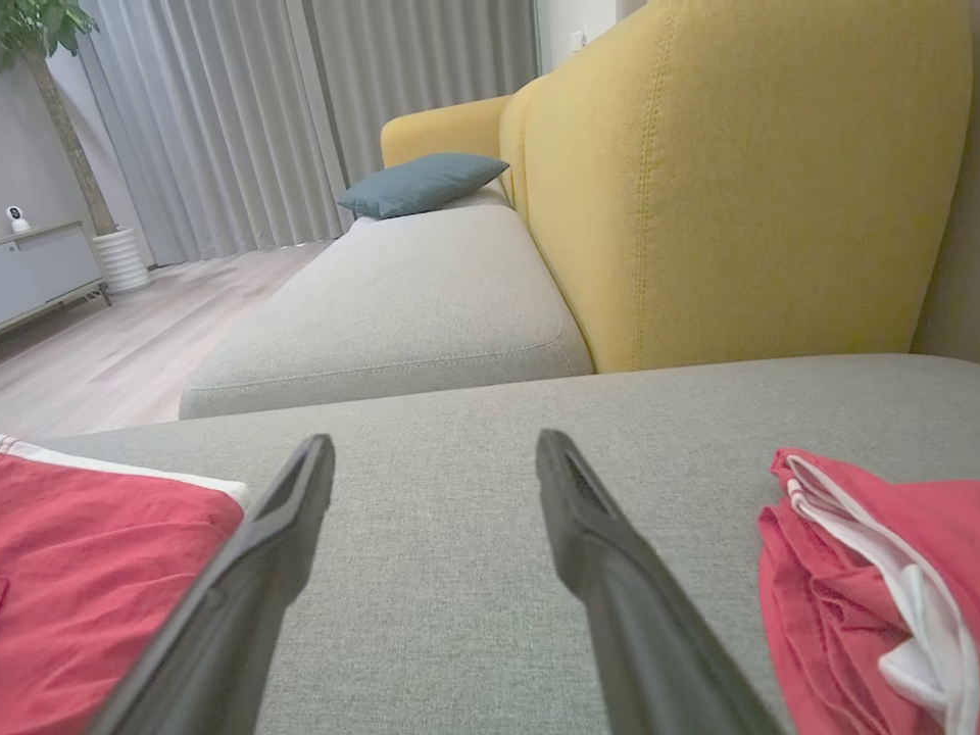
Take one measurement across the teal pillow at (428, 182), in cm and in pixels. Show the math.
True size ≈ 54.3 cm
Edges: (348, 209), (499, 160)
Size in the image = √((499 − 348)² + (209 − 160)²) = 159 px
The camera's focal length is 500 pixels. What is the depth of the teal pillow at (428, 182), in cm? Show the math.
Depth = focal length × true size ÷ size in the image = 500 × 54.3 ÷ 159 = 170.8 cm
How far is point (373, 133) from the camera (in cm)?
340.1
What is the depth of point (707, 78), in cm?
40.9
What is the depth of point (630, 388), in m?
0.397
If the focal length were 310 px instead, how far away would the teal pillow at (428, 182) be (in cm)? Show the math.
Depth = focal length × true size ÷ size in the image = 310 × 54.3 ÷ 159 = 105.9 cm
